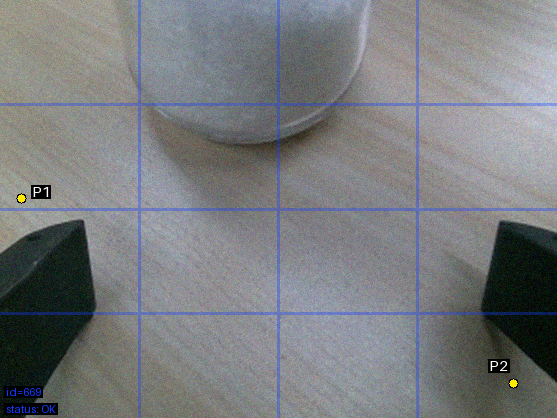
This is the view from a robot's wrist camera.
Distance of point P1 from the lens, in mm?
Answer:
129 millimetres
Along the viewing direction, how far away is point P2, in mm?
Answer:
115 millimetres
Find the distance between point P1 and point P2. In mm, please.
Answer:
159 millimetres
